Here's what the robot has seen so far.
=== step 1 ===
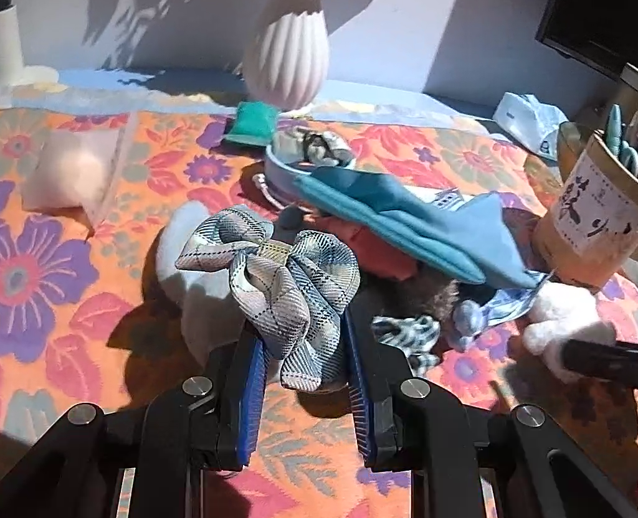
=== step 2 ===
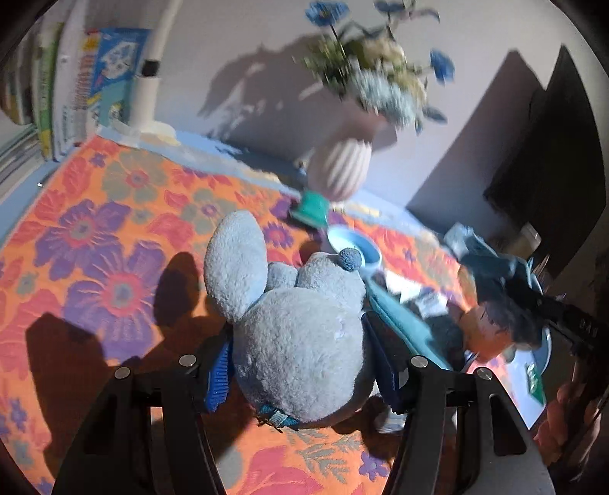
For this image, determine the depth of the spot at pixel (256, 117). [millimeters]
Somewhere near 396 mm.
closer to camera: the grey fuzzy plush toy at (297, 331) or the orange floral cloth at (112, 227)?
I'd say the grey fuzzy plush toy.
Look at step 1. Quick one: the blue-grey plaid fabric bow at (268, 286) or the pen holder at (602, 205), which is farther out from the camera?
My answer is the pen holder.
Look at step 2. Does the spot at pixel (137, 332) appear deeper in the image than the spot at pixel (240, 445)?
Yes
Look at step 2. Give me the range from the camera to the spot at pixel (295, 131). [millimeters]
The depth is 421 mm.
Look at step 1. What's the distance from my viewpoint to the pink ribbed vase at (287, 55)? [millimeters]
I'd estimate 334 mm.
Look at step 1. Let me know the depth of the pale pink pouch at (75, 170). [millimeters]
Roughly 216 mm.
